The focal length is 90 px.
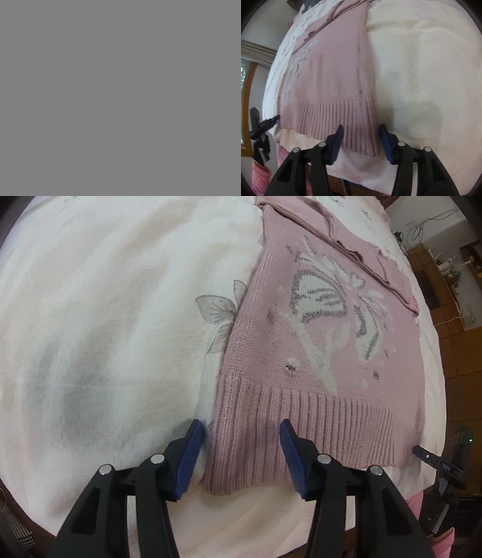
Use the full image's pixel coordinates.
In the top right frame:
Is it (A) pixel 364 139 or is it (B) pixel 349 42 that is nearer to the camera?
(A) pixel 364 139

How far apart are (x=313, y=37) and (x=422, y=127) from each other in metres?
0.40

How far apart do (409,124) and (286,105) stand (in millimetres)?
334

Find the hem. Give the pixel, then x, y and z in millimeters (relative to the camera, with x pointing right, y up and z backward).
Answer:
[334,120], at (-41, -27, -137)

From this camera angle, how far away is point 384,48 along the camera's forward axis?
11.2 cm

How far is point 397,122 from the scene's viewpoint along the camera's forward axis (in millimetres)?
99

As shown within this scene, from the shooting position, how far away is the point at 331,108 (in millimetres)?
142

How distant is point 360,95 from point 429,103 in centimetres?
8.7

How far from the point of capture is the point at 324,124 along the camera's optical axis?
14.7 centimetres

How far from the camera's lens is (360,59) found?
0.409ft

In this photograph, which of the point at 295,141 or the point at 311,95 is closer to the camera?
the point at 311,95

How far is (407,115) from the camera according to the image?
0.09m

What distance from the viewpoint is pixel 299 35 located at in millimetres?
383

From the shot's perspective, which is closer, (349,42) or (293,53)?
(349,42)

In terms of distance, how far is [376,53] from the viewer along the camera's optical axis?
0.12 m

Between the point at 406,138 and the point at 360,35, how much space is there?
0.17 meters

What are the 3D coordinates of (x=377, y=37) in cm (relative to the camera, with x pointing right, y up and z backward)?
(2.6, 10.3, -11.8)

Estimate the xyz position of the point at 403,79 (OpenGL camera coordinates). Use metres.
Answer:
(0.050, 0.028, -0.100)
